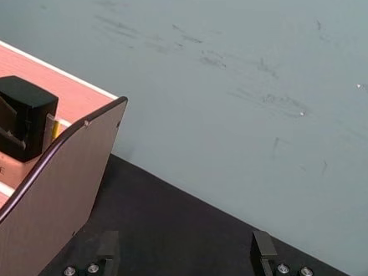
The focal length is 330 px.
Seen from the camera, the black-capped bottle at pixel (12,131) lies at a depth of 19.5cm.
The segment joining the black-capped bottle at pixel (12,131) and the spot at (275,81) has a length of 28.0cm.
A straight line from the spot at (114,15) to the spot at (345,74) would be 27.1cm long.
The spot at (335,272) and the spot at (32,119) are 38.8cm apart.
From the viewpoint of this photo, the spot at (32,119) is 19.1cm away.
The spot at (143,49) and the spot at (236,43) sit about 11.2cm from each other.
